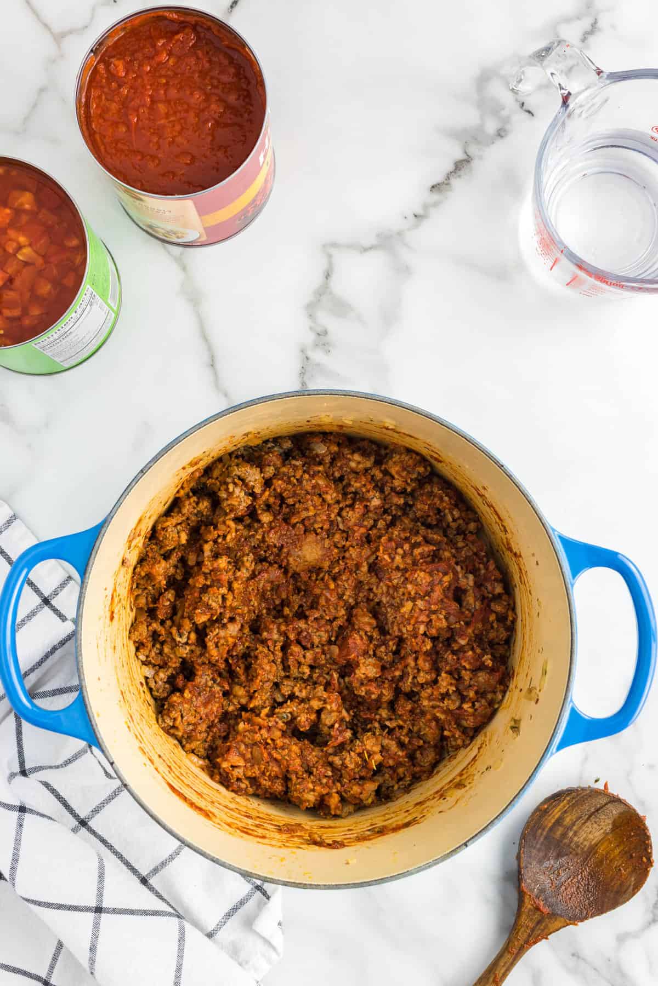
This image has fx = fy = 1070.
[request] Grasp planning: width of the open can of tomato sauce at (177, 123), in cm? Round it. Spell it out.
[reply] Ten centimetres.
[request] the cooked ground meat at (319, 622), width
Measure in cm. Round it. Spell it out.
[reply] Twenty-one centimetres.
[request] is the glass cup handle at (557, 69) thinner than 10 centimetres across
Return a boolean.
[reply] True
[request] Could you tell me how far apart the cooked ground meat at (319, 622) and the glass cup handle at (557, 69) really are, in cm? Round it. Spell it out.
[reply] Thirty-five centimetres.
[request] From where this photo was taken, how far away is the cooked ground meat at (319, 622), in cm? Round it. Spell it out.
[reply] Fifty-nine centimetres.
